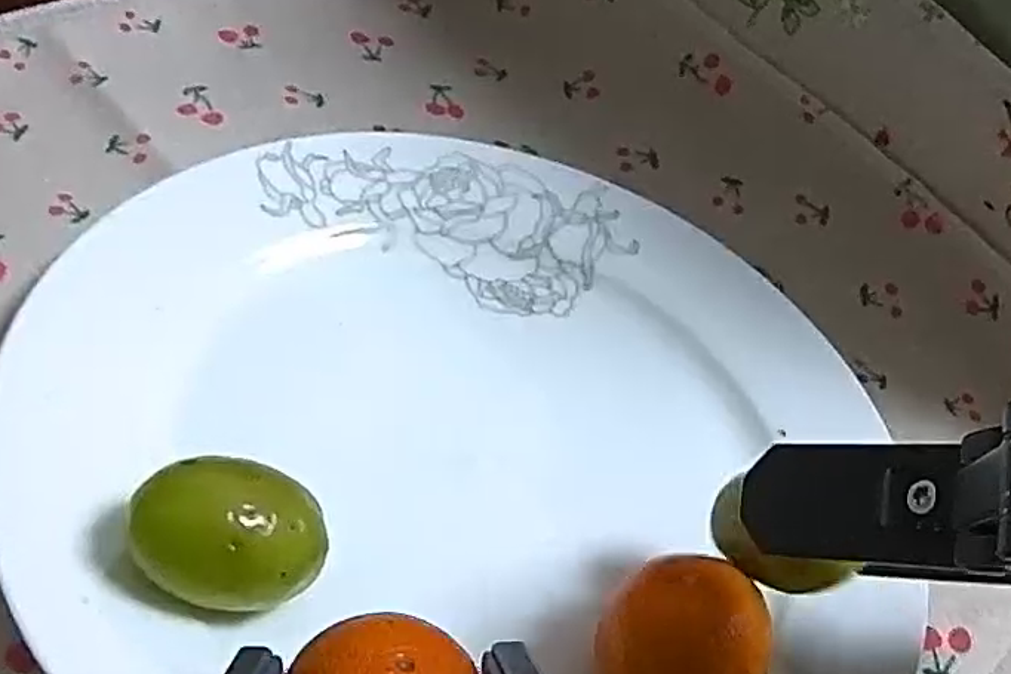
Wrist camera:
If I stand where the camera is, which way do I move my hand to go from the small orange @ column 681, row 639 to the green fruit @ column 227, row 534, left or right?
Left
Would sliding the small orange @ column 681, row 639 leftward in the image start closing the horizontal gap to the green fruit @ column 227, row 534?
Yes
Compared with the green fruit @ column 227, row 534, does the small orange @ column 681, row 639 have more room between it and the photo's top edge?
Yes
